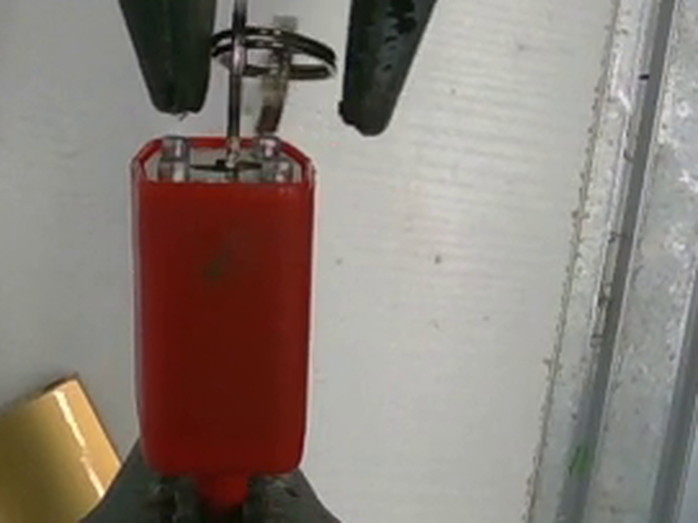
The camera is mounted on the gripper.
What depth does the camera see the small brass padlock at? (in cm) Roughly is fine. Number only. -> 28
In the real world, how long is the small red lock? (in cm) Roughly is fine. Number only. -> 4
